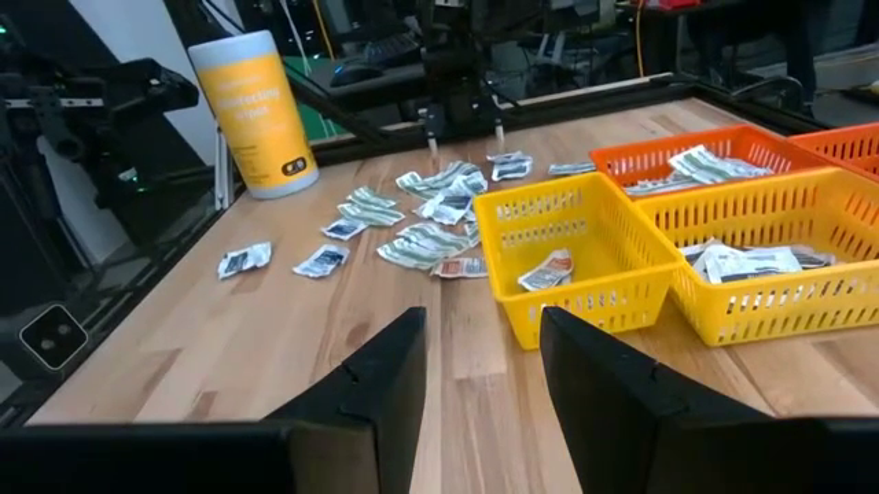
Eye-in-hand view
Width-wise, the yellow tub at x=254, y=113 comes in at 10.7 centimeters.
The span of the yellow tub at x=254, y=113 along its longest direction is 21.2 centimeters.
From where the picture was taken, the yellow tub at x=254, y=113 is about 58.7 centimeters away.
